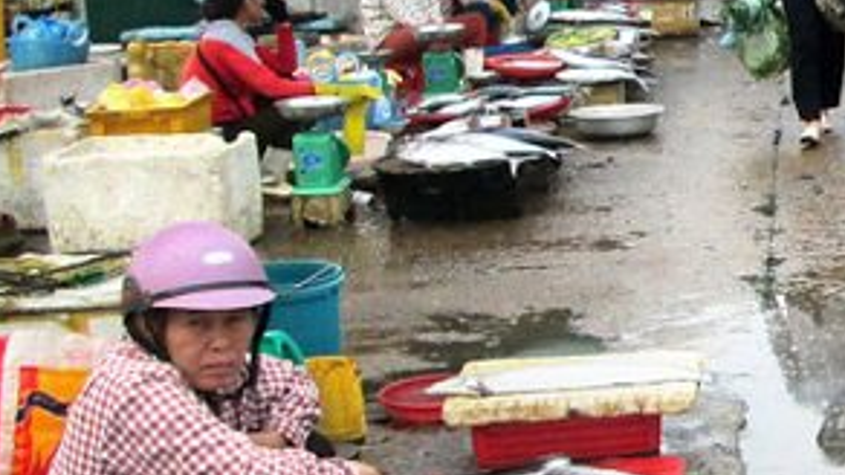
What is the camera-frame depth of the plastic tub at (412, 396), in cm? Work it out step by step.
Opposite edges: (376, 398), (443, 398)
True span across the line of sight: about 25.8 cm
Span in pixels = 443 - 376 = 67 px
Focal length: about 1790 px
Depth = focal length * true span / span in pixels = 1790 * 25.8 / 67 = 689.3 cm
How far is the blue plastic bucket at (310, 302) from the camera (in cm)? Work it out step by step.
Opposite edges: (305, 258), (305, 357)
True span across the line of sight: about 37.7 cm
Span in pixels = 357 - 258 = 99 px
Depth = focal length * true span / span in pixels = 1790 * 37.7 / 99 = 681.6 cm
